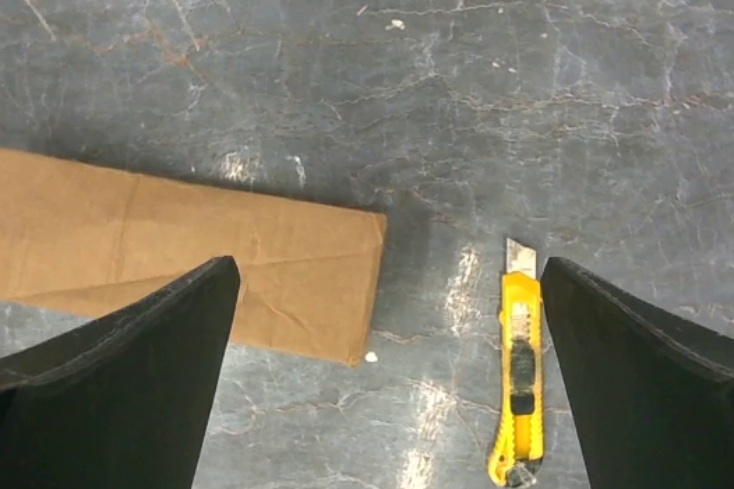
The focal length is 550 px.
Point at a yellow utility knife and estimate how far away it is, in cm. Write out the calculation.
Position in the image: (517, 456)
Opposite edges: (514, 487), (531, 249)
Span in pixels = √((531 − 514)² + (487 − 249)²) = 239 px
Physical span ≈ 14.6 cm
Distance = focal length × physical span ÷ span in pixels = 550 × 14.6 ÷ 239 = 33.6 cm
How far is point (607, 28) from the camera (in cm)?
33.3
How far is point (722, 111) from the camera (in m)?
0.333
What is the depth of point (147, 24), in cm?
33.2
